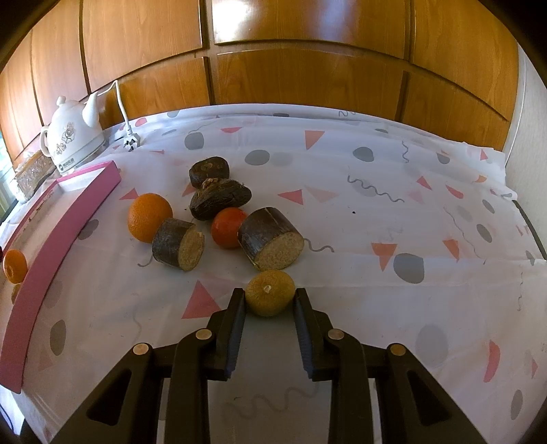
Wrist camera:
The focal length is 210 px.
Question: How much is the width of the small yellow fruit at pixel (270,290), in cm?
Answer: ~2.8 centimetres

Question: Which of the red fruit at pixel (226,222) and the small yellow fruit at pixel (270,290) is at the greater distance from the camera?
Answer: the red fruit

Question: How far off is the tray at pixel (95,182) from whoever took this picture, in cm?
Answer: ~17.7 centimetres

